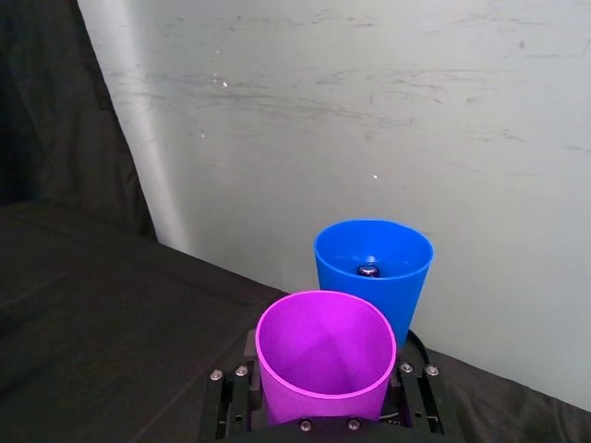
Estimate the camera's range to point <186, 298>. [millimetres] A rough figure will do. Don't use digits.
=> four hundred thirty-two millimetres
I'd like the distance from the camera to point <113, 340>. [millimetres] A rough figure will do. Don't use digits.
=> three hundred seventy-nine millimetres
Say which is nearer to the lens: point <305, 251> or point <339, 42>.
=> point <339, 42>
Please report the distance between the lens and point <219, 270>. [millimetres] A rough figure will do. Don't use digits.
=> four hundred seventy-six millimetres
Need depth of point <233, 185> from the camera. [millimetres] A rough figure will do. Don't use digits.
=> eight hundred twenty-eight millimetres
